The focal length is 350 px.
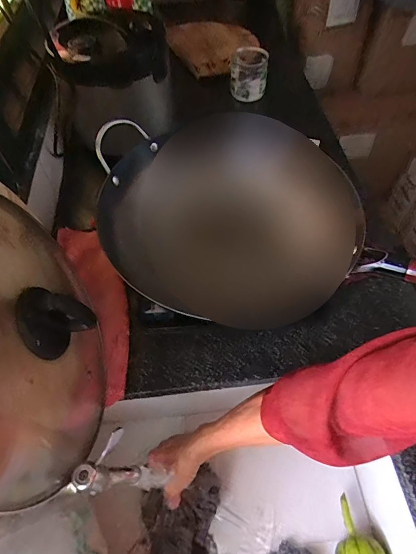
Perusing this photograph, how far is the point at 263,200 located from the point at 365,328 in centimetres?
24.4

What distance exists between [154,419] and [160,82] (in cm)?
60.2

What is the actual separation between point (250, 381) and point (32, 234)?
34.0 cm

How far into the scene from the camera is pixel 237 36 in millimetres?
1038

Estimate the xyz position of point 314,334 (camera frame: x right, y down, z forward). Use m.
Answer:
(0.152, 0.083, 0.502)

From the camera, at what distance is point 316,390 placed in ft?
1.128

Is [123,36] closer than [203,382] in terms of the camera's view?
No

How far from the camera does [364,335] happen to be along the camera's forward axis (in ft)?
1.657

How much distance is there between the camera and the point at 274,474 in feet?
1.796

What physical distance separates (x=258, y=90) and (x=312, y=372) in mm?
751

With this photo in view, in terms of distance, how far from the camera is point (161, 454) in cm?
50.2

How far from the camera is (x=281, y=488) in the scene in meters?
0.541

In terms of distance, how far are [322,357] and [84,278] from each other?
35.3cm

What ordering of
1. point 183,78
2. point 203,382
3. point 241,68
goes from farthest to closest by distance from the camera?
1. point 183,78
2. point 241,68
3. point 203,382

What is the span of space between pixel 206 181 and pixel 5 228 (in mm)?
284

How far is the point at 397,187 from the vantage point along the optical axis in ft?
4.047

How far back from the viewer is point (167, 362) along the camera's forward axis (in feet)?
1.608

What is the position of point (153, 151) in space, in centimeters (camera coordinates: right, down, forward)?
(-8.5, -19.5, 54.6)

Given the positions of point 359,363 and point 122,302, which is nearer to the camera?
point 359,363

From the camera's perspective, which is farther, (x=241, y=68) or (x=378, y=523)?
(x=241, y=68)

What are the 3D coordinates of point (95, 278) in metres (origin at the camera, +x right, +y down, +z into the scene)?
(-0.164, 0.002, 0.513)

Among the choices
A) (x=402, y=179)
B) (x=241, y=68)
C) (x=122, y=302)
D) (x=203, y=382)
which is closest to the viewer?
(x=203, y=382)

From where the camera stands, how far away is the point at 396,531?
0.463 m
